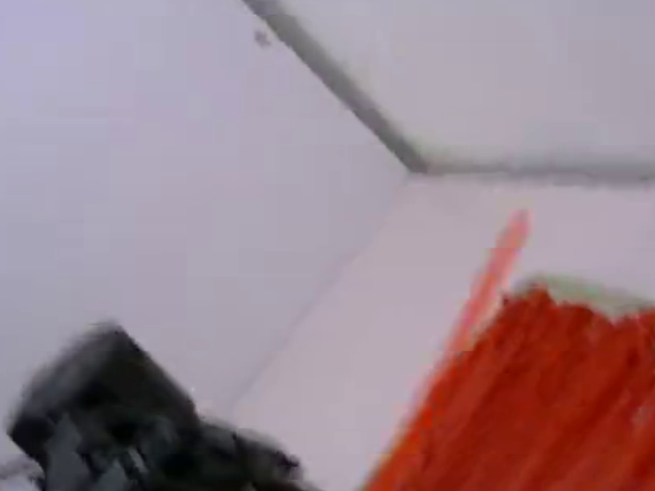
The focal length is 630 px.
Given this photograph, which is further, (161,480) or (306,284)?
(306,284)

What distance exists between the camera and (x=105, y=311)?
0.88m

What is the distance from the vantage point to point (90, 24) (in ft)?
2.73

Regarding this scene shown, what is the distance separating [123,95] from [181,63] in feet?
0.28

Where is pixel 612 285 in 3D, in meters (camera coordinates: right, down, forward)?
(0.248, 0.035, 0.534)

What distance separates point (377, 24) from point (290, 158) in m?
0.24

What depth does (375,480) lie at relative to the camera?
1.881ft

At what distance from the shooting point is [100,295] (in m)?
0.87

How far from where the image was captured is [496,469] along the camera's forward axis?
0.47 m

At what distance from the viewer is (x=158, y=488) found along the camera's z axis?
232 mm

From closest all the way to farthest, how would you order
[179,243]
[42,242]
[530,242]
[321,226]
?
1. [530,242]
2. [42,242]
3. [179,243]
4. [321,226]

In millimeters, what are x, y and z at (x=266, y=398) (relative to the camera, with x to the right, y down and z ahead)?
(-86, 217, 884)

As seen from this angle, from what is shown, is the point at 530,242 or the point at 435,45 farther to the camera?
the point at 435,45

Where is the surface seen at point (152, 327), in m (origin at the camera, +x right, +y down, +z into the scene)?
(-0.246, 0.117, 0.898)

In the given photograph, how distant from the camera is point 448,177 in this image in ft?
3.04

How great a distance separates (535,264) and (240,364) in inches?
19.28

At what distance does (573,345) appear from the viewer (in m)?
0.51

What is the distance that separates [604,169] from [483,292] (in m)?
0.18

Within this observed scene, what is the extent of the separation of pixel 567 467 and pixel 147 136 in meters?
0.67

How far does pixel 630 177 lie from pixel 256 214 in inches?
20.04

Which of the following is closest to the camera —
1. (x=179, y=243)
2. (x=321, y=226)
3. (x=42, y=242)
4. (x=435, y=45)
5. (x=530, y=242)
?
(x=530, y=242)

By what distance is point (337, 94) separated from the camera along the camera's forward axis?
37.49 inches

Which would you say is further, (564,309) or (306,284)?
(306,284)
